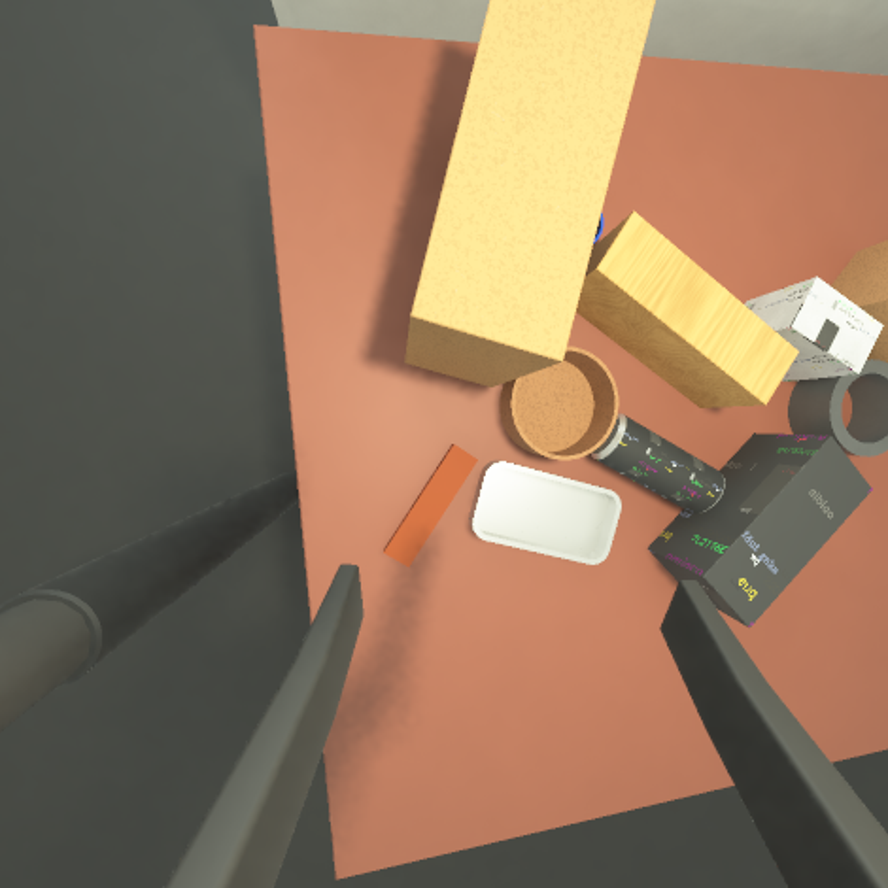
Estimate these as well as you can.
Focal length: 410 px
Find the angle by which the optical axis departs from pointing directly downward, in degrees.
~7°
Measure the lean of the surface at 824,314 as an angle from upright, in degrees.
~90°
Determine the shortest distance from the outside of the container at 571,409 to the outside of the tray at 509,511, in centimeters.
~1.6 centimetres
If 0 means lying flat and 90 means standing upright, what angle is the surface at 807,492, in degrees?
~0°
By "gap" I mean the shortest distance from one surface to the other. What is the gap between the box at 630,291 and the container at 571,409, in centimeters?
~4.5 centimetres
